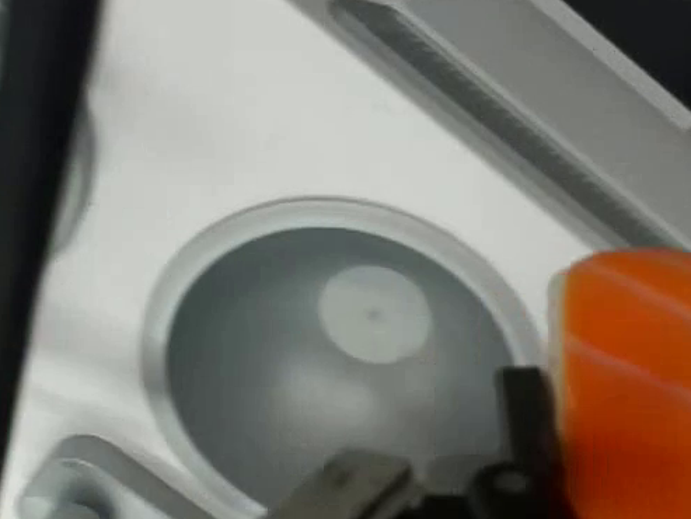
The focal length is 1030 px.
<question>quick q: the spot at x=205, y=512 under 30 inches from the cam?</question>
<answer>Yes</answer>
<question>quick q: the spot at x=571, y=380 under 11 inches from the cam?</question>
<answer>Yes</answer>
<question>quick q: the spot at x=180, y=375 under 8 inches from the cam?</question>
<answer>No</answer>
<question>quick q: the spot at x=464, y=205 under 34 inches from the cam?</question>
<answer>Yes</answer>
<question>quick q: the spot at x=690, y=63 under 37 inches from the cam?</question>
<answer>Yes</answer>
